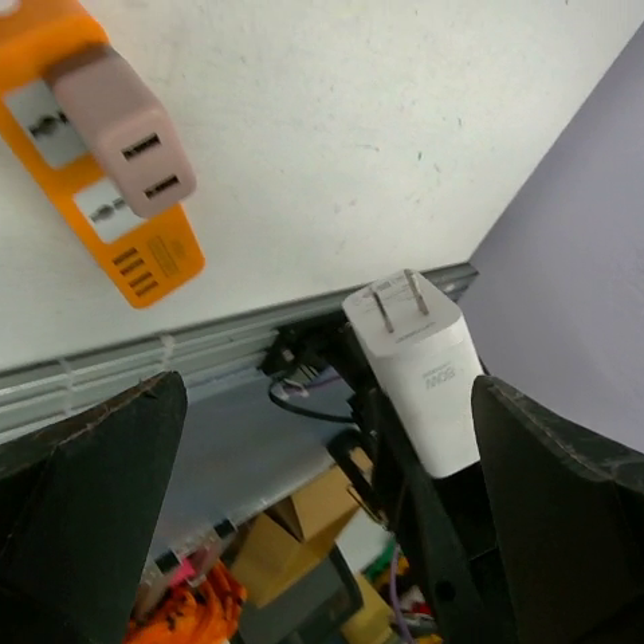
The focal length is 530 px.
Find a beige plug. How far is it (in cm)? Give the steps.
Location: (118, 117)
Edges: (91, 151), (160, 103)
Span in the image = sqrt((160 - 91)**2 + (151 - 103)**2) = 84 px
Real span ~ 2.6 cm
Depth = focal length * real span / span in the image = 530 * 2.6 / 84 = 16.4 cm
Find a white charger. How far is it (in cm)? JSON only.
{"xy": [411, 329], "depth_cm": 16.5}
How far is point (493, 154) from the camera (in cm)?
53.8
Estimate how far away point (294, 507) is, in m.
1.118
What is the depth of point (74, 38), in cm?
17.3
